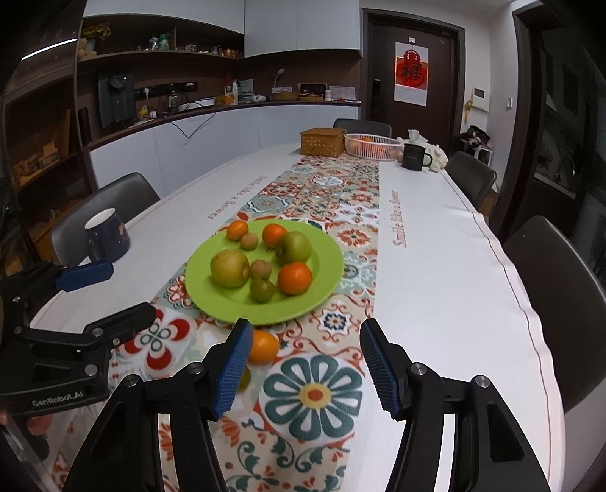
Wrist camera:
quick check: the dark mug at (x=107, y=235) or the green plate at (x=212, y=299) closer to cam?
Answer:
the green plate
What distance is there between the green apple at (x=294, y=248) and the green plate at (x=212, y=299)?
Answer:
12 cm
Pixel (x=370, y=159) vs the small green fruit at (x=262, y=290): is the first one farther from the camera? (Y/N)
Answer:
Y
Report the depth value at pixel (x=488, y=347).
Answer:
21 cm
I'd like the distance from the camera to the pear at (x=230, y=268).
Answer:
27 cm
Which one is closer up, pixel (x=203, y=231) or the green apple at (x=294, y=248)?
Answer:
the green apple at (x=294, y=248)
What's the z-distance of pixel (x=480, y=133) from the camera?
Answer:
142 cm
